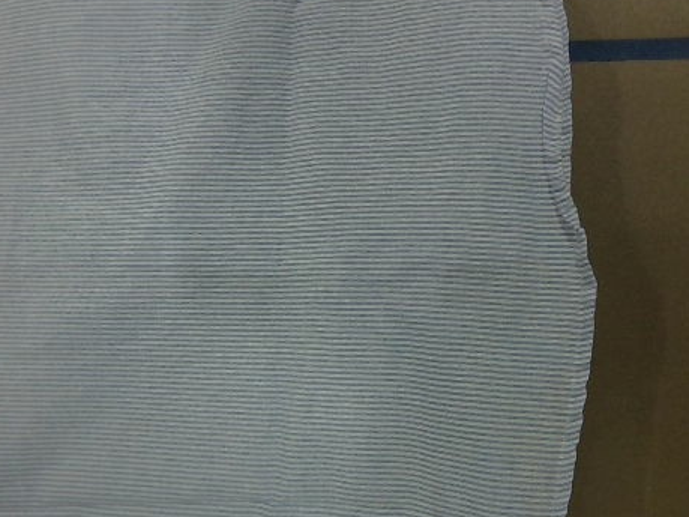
**If you stretched a string from the point at <38, 257> straight to the point at <589, 394>, how long would it be?**
Best guess: 28.2 centimeters.

**Could you estimate how far the point at <38, 257> is from the camera?**
37.1 centimeters from the camera.

**Depth to the point at <347, 368>, please.**
It's roughly 32.5 centimeters from the lens.

**distance from camera to the point at <532, 217>?**
That's 30.6 centimeters.

**Is the point at <403, 447> in excess of 10 centimeters from the lens? Answer yes or no.**
yes

**What depth does the camera see the point at <437, 492> at?**
It's roughly 30.4 centimeters from the lens.

**Quick one: depth of the point at <589, 394>?**
Somewhere near 29.6 centimeters.

